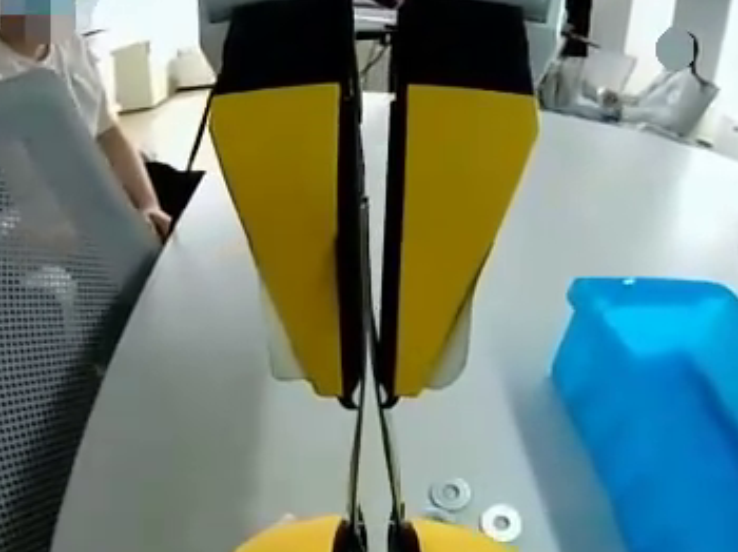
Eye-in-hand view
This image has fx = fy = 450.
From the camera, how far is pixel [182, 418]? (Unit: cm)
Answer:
17.5 centimetres from the camera.
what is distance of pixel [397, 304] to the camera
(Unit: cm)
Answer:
Its depth is about 6.2 centimetres.
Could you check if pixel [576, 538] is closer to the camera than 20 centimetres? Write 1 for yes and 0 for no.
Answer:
1
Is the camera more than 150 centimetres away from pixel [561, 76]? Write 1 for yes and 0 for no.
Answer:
1
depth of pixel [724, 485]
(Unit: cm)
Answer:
I'd say 14.4 centimetres.
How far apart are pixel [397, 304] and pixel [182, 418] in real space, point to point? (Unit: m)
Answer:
Straight line: 0.153 metres.
